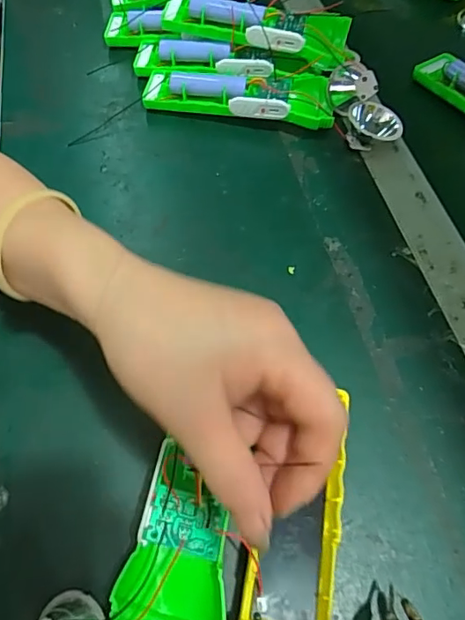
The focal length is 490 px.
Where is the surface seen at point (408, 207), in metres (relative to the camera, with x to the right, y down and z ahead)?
(0.133, -0.080, 0.384)

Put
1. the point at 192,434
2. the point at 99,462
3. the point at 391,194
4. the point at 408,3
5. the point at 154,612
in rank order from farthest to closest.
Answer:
the point at 408,3 → the point at 391,194 → the point at 99,462 → the point at 154,612 → the point at 192,434

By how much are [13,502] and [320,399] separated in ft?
0.631

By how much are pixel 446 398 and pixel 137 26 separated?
0.402 m

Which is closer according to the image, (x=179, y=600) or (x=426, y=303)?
(x=179, y=600)

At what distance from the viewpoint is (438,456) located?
31.1 centimetres

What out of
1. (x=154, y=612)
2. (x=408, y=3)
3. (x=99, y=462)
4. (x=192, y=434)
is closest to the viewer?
(x=192, y=434)

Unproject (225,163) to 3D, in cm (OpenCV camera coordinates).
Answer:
(-0.6, -12.2, 39.4)

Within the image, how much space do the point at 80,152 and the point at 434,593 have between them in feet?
1.215

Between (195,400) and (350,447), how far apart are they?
0.503ft

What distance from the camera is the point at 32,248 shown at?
0.224 metres

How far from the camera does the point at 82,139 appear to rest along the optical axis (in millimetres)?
395

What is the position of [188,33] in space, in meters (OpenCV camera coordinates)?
(-0.039, -0.247, 0.406)

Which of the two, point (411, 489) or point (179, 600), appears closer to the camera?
point (179, 600)

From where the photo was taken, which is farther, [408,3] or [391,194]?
[408,3]

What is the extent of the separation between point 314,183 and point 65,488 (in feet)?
0.906

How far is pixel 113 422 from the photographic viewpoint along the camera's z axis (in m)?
0.306

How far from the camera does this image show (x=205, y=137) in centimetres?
40.9

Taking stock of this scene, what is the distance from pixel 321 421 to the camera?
0.199 metres

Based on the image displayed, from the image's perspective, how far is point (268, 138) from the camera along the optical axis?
409 mm

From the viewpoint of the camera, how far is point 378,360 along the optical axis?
332 millimetres

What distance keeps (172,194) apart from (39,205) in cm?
14.9

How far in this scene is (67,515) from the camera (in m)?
0.285
